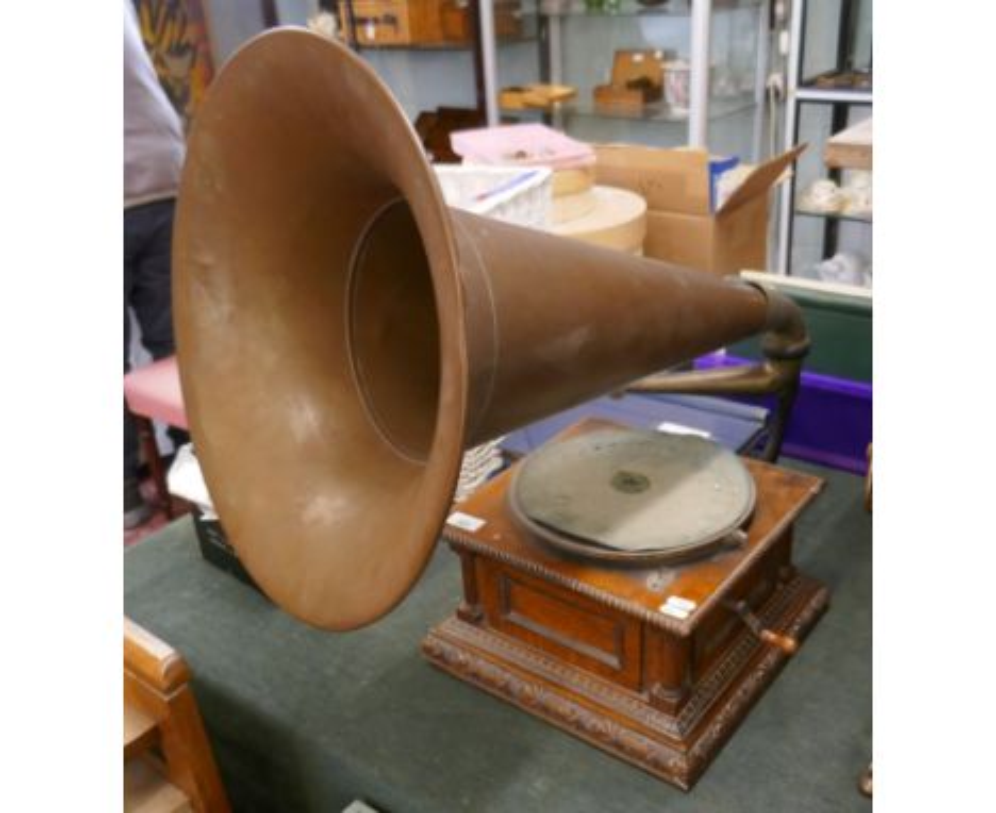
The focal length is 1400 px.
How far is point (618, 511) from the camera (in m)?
1.491
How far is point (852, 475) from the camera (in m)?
1.890
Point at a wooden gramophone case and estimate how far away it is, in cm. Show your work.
Location: (626, 626)
Edges: (426, 639), (814, 622)
Size in pixels = √((814 − 426)² + (639 − 622)²) = 388 px
Physical size ≈ 41.5 cm
Depth = focal length × physical size ÷ size in pixels = 1400 × 41.5 ÷ 388 = 149.7 cm
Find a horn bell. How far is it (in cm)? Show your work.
Location: (379, 328)
Edges: (205, 98), (469, 443)
Size in pixels = √((469 − 205)² + (443 − 98)²) = 434 px
Physical size ≈ 42.4 cm
Depth = focal length × physical size ÷ size in pixels = 1400 × 42.4 ÷ 434 = 136.8 cm
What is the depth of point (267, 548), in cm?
136.6
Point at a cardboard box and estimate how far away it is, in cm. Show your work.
Location: (694, 207)
Edges: (596, 162), (767, 239)
Size in pixels = √((767 − 596)² + (239 − 162)²) = 188 px
Physical size ≈ 33.6 cm
Depth = focal length × physical size ÷ size in pixels = 1400 × 33.6 ÷ 188 = 250.2 cm
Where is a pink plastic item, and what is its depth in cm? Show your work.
Location: (522, 147)
Edges: (450, 141), (592, 152)
Size in pixels = √((592 − 450)² + (152 − 141)²) = 142 px
Physical size ≈ 24.7 cm
Depth = focal length × physical size ÷ size in pixels = 1400 × 24.7 ÷ 142 = 243.5 cm
